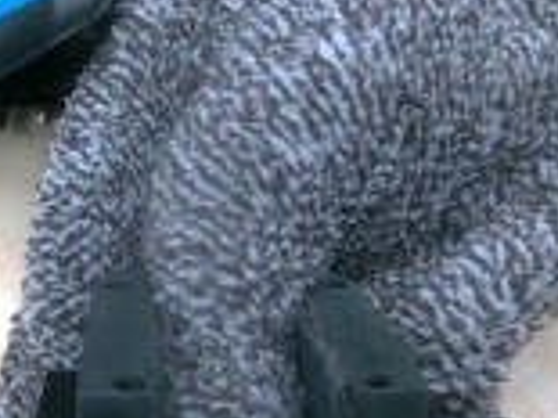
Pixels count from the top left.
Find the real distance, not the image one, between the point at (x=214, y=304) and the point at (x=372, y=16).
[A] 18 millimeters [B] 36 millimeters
[B] 36 millimeters
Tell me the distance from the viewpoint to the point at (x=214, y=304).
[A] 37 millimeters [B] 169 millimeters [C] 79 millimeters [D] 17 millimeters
[C] 79 millimeters
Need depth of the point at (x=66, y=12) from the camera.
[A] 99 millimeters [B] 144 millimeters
[A] 99 millimeters
